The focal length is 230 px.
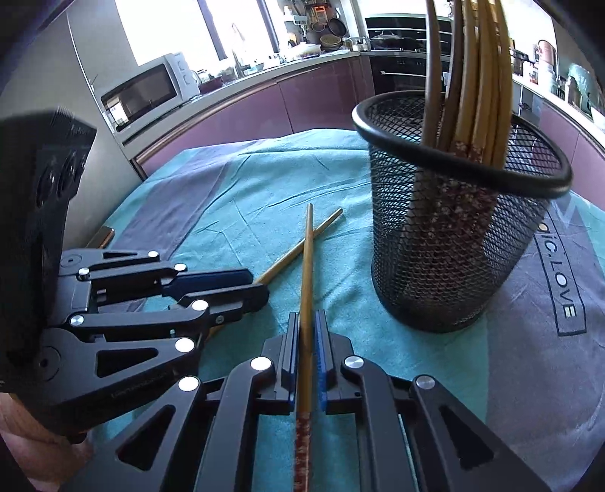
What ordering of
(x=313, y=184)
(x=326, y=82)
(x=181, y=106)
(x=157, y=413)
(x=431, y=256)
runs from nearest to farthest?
(x=157, y=413) < (x=431, y=256) < (x=313, y=184) < (x=181, y=106) < (x=326, y=82)

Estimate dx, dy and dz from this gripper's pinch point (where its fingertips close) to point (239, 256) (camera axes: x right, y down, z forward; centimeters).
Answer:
(-4.8, -4.0, 3.4)

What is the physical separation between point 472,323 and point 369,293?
0.06m

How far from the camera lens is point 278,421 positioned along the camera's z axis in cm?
9.3

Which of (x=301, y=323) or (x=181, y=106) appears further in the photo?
(x=181, y=106)

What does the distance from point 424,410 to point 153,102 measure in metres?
0.97

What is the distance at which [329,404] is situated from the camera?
62mm

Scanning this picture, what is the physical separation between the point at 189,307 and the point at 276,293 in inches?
2.25

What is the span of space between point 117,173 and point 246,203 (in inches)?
16.04

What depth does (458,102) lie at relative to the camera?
70mm

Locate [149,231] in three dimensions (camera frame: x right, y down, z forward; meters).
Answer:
(-0.180, -0.036, 0.227)

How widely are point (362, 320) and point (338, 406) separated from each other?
0.191ft

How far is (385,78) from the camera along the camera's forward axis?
59.85 inches

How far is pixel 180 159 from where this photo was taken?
374 mm

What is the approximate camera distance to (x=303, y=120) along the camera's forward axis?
1.04 m

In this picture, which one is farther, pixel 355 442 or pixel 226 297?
pixel 226 297

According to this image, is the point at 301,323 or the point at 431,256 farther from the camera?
the point at 301,323

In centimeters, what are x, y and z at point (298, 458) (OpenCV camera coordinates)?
(-0.2, 7.5, 6.5)

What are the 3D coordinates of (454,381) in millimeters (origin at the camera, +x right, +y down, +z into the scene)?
(72, 58, 84)

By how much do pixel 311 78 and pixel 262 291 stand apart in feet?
4.41

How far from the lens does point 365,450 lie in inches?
1.61

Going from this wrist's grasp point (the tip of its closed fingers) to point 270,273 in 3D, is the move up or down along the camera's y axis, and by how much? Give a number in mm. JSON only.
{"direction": "up", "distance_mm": 29}

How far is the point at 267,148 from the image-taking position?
25.4 cm

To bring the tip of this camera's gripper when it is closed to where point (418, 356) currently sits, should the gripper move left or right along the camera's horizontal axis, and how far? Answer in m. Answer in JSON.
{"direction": "right", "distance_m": 0.055}

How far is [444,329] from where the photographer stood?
9.9cm

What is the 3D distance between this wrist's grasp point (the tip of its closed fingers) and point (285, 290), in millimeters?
25

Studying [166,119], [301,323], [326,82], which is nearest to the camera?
[301,323]
